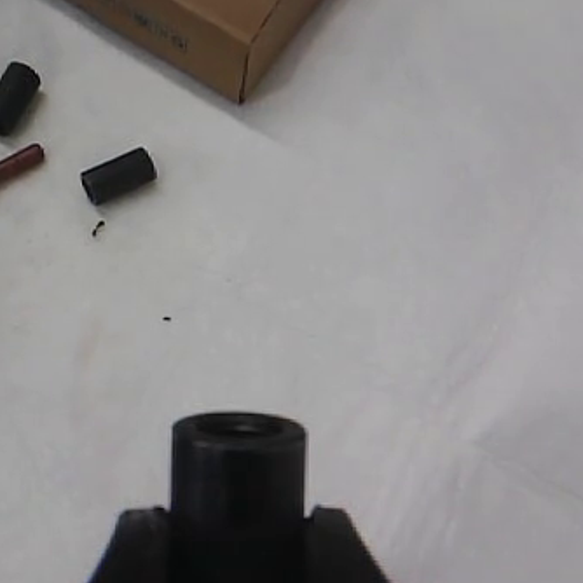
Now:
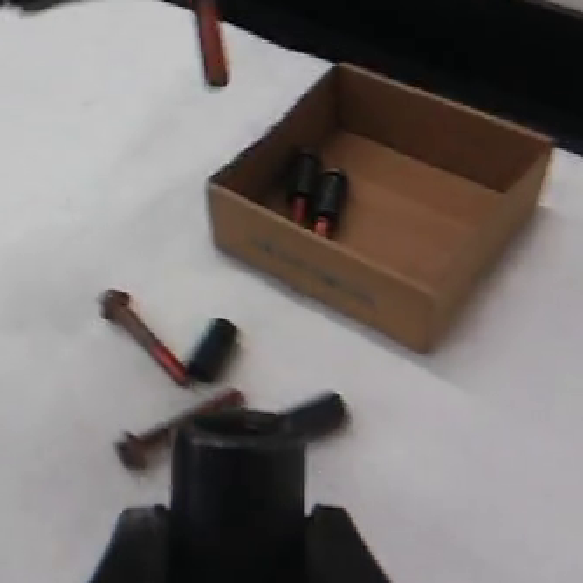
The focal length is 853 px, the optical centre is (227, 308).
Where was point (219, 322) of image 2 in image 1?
[18, 67]
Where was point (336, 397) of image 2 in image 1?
[145, 155]
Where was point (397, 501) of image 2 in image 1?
[205, 264]
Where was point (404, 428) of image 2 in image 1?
[216, 187]
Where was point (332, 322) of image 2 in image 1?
[145, 65]
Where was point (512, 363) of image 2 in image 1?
[330, 116]
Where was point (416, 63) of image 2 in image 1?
out of view
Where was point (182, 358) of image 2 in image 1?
out of view
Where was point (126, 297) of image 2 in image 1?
out of view
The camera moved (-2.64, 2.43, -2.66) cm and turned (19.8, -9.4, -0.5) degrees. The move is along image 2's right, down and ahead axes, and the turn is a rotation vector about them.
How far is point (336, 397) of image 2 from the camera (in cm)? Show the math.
Same point in image 1: (145, 155)
Lens distortion: small
With the camera's turn undone = (145, 155) rotated by (-19.8, 9.4, 0.5) degrees = (287, 453)
Disparity in y = 453 − 397 = 56 px
Pixels from centre = 453 − 308 = 145 px
Depth = (focal length × move down − pixels from centre × move ahead) / disparity = (853 × 2.43 − 145 × (-2.66)) / 56 = (2072.79 − (-385.7)) / 56 = 2458.49 / 56 = 43.9 cm
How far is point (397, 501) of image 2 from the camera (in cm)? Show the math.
Same point in image 1: (205, 264)
Lens distortion: small
With the camera's turn undone = (205, 264) rotated by (-19.8, 9.4, 0.5) degrees = (348, 568)
Disparity in y = 568 − 501 = 67 px
Pixels from centre = 568 − 308 = 260 px
Depth = (focal length × move down − pixels from centre × move ahead) / disparity = (853 × 2.43 − 260 × (-2.66)) / 67 = (2072.79 − (-691.6)) / 67 = 2764.39 / 67 = 41.3 cm
